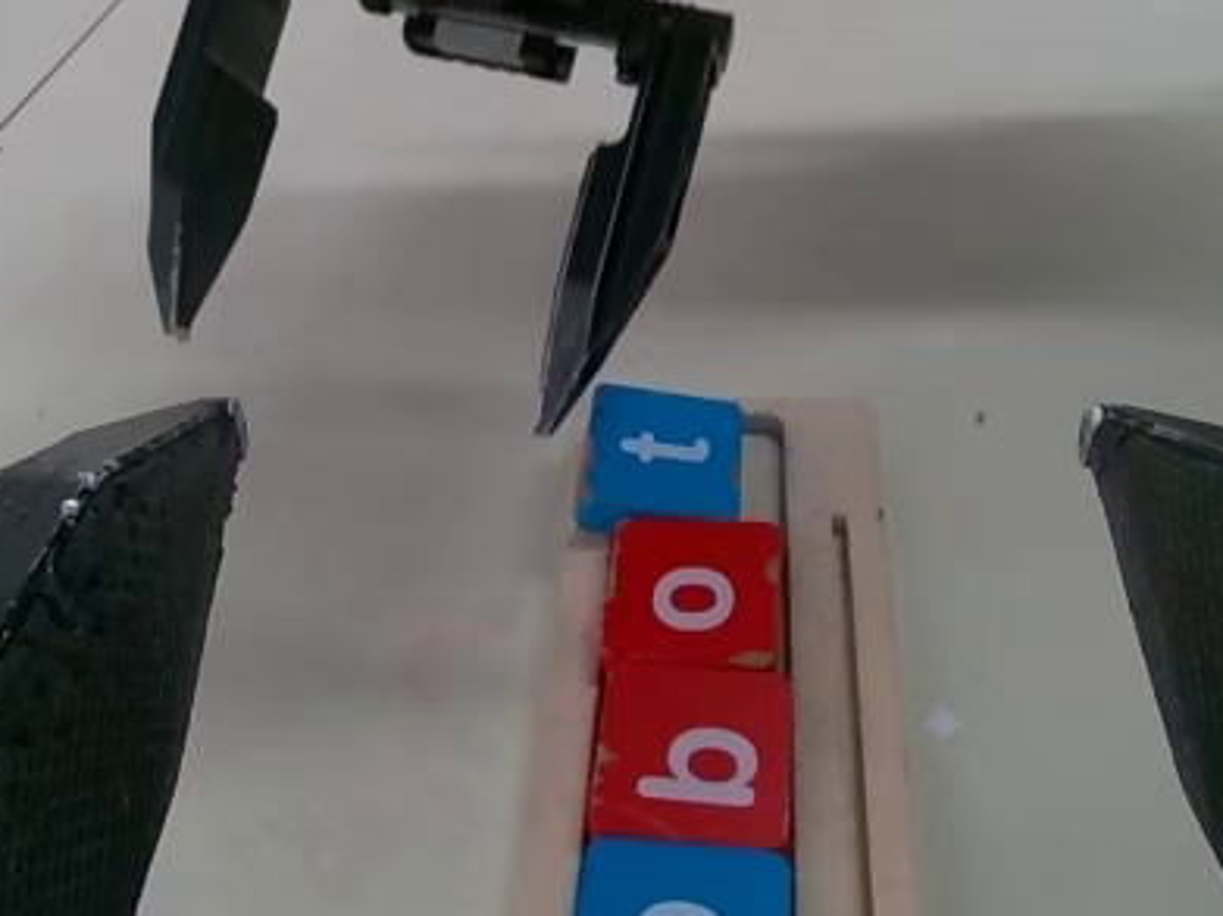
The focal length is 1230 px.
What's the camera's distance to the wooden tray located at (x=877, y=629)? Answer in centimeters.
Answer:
21.5 centimeters
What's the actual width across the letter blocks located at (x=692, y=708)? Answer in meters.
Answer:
0.032 meters
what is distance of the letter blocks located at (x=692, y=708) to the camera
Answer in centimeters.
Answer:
20.5 centimeters
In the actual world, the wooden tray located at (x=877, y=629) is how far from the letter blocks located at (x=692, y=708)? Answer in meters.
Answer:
0.037 meters
